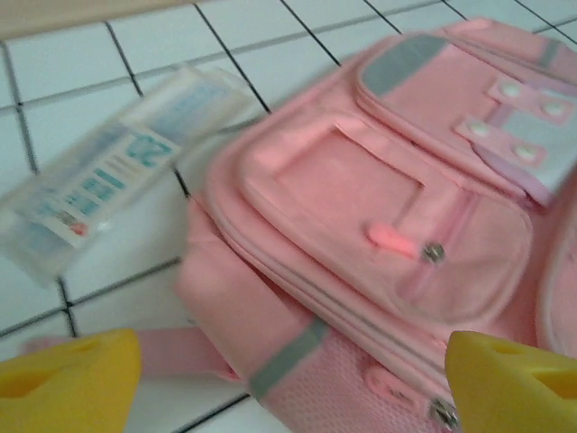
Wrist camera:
[request] Who is nearer to the camera, pixel [302, 211] or pixel [465, 338]?
[reply] Pixel [465, 338].
[request] is pixel [314, 41] nearer to camera compared to pixel [227, 115]
[reply] No.
[request] closest to cam between pixel [155, 339] and pixel [554, 278]?
[reply] Pixel [554, 278].
[request] Kindly provide the distance between pixel [302, 211] and pixel [554, 278].
[reply] Roughly 13.2 cm.
[request] Please compute the straight-line distance between pixel [155, 339] and pixel [227, 115].
[reply] Roughly 20.2 cm.
